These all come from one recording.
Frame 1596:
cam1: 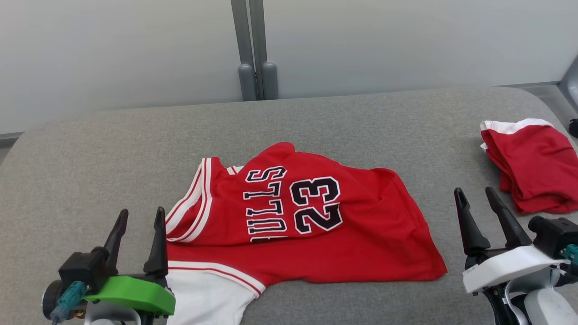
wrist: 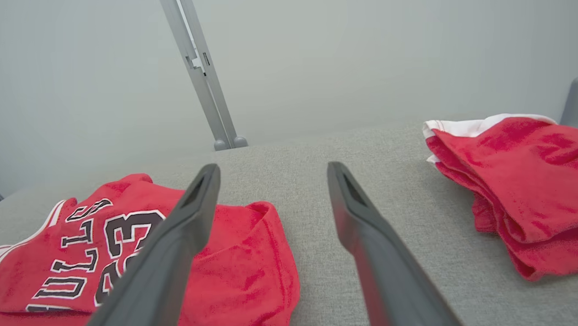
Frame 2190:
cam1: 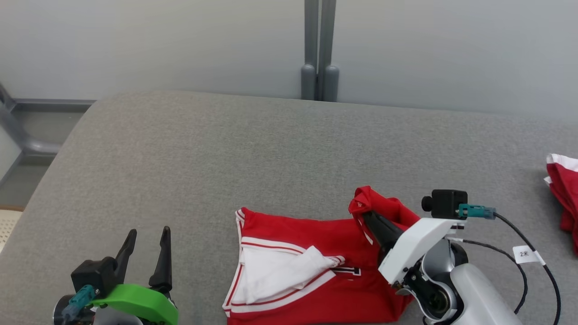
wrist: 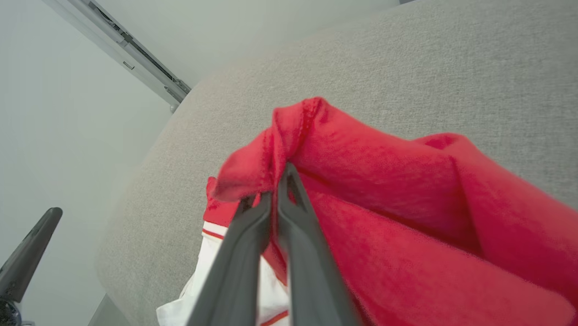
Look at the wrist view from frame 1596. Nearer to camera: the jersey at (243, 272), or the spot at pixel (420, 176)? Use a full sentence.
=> Looking at the jersey at (243, 272) and the spot at pixel (420, 176), what sits nearer the lens is the jersey at (243, 272).
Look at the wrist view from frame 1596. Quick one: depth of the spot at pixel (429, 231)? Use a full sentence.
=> The spot at pixel (429, 231) appears at a camera distance of 26.7 cm.
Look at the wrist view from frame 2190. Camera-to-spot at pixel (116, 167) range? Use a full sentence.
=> The spot at pixel (116, 167) lies at roughly 87.2 cm from the camera.
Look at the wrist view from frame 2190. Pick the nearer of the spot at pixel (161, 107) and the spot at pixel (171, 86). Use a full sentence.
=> Comparing the spot at pixel (161, 107) and the spot at pixel (171, 86), the smaller distance from the camera belongs to the spot at pixel (161, 107).
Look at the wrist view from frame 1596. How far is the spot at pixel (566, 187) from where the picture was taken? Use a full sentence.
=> In camera coordinates, the spot at pixel (566, 187) has a depth of 23.0 cm.
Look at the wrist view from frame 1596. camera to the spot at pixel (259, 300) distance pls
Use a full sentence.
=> The camera is separated from the spot at pixel (259, 300) by 21.7 cm.
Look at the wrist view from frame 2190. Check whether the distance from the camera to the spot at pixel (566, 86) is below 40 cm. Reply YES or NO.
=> YES
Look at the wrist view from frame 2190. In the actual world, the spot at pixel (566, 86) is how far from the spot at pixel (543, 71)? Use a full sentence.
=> The distance of the spot at pixel (566, 86) from the spot at pixel (543, 71) is about 2.1 cm.
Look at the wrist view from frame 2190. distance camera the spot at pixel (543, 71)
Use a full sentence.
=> The range from the camera to the spot at pixel (543, 71) is 20.5 cm.
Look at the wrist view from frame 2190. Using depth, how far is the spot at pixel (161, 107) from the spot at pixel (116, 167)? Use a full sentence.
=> The distance from the spot at pixel (161, 107) to the spot at pixel (116, 167) is 27.5 cm.
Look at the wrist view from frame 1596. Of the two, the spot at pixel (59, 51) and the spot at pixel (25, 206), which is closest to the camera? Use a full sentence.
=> Of the spot at pixel (59, 51) and the spot at pixel (25, 206), nearest the camera position is the spot at pixel (25, 206).
